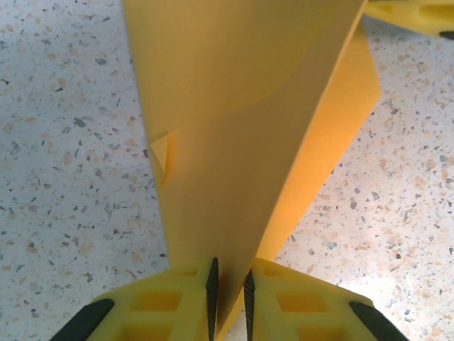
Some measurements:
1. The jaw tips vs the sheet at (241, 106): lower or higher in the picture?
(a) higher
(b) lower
b
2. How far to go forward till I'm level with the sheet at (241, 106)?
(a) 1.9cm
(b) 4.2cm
b
